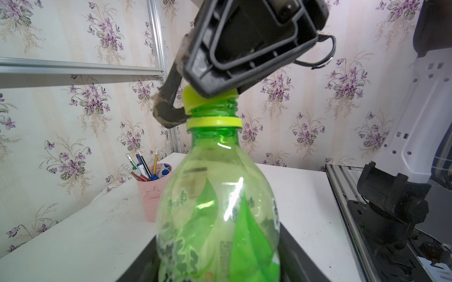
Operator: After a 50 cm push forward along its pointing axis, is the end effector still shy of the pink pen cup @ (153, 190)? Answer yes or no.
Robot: no
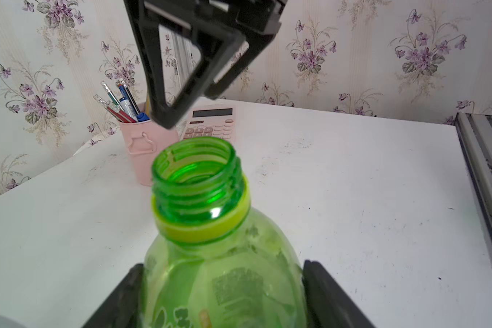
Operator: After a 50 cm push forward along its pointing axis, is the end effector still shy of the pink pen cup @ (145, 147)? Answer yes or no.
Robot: no
